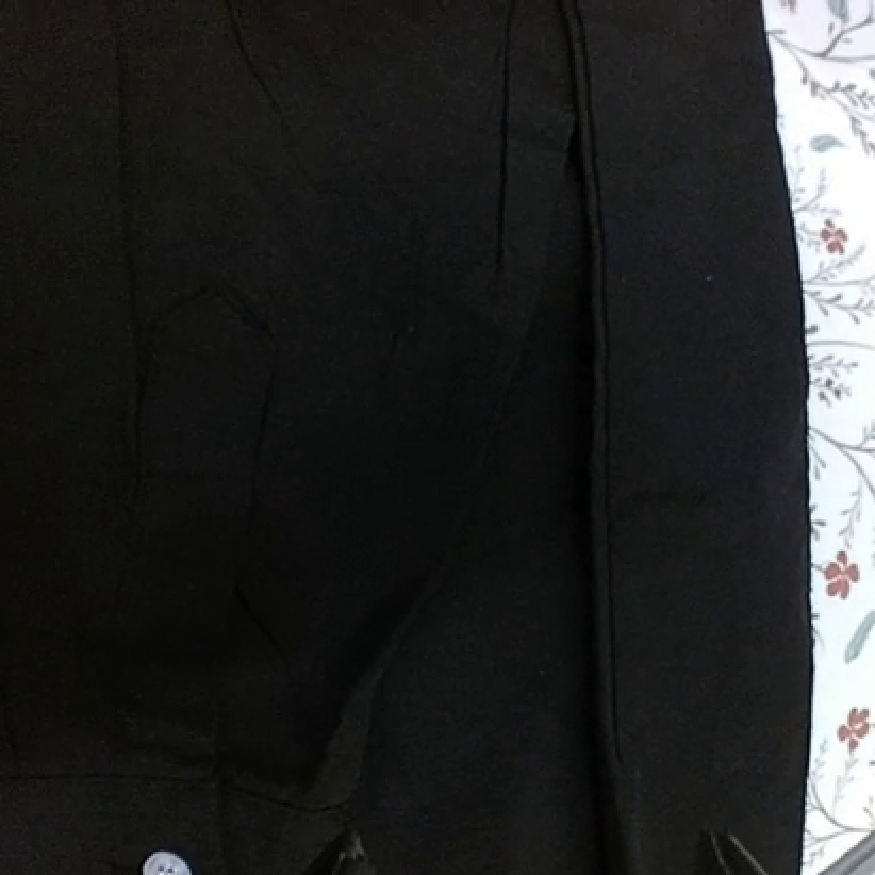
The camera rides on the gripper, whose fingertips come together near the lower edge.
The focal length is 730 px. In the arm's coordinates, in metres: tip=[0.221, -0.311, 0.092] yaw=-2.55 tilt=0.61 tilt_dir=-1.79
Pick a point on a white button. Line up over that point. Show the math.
White button: pixel (169, 873)
Going straight down, the gripper lands at: (387, 712)
Error right in the picture: about -0.055 m
Error up in the picture: about -0.034 m
Picture right, in the arm's axes = (cos(yaw), sin(yaw)) = (cos(-2.55), sin(-2.55)) = (-0.830, -0.558)
Picture up, in the arm's axes = (-sin(yaw), cos(yaw)) = (0.558, -0.830)
Move = error right * picture right + error up * picture up = -0.055 * (-0.830, -0.558) + (-0.034) * (0.558, -0.830) = (0.027, 0.059) m
Target = tip + move = (0.221, -0.311) + (0.027, 0.059) = (0.248, -0.252) m
Length of the move = sqrt(0.027^2 + 0.059^2) = 0.065 m
Lined up before moving (within 0.02 m)? 0.065 >= 0.02, so no
